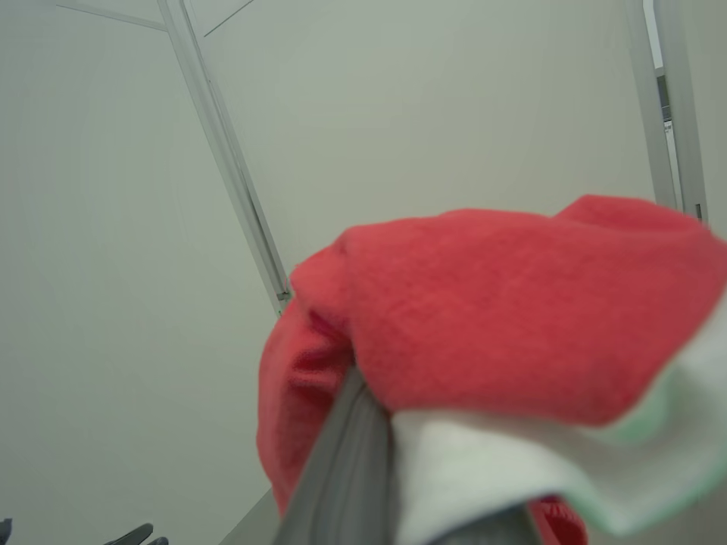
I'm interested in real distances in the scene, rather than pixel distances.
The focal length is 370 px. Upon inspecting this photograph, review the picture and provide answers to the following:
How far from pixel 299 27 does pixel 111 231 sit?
618mm

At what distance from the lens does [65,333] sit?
65.5cm

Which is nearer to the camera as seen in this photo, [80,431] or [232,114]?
[80,431]

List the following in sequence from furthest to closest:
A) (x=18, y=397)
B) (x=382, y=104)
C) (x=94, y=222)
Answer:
1. (x=382, y=104)
2. (x=94, y=222)
3. (x=18, y=397)

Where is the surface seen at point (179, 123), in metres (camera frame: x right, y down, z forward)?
(-0.431, -0.350, 0.901)

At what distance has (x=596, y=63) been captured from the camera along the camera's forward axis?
0.637 meters

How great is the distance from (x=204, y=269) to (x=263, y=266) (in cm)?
18.1

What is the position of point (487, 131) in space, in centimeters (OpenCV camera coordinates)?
(26.1, -29.6, 75.7)

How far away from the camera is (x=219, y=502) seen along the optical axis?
2.704ft

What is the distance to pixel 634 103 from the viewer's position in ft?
2.052

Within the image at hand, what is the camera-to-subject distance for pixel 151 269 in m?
0.794

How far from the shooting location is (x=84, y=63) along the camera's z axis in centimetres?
73.5

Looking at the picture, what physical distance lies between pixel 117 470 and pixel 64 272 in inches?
14.25

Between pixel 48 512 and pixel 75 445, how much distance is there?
10.2 centimetres

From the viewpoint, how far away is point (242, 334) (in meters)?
0.953

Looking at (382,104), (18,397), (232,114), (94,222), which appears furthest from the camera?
(232,114)

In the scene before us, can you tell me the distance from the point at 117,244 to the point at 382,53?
0.673m

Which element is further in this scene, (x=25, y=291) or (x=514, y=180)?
(x=514, y=180)

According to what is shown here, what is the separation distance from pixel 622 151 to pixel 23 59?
1084mm

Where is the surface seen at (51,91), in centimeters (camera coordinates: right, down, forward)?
(-55.9, -32.5, 68.4)

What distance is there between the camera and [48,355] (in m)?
0.633

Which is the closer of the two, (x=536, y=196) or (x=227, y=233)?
(x=536, y=196)

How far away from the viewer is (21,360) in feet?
1.981
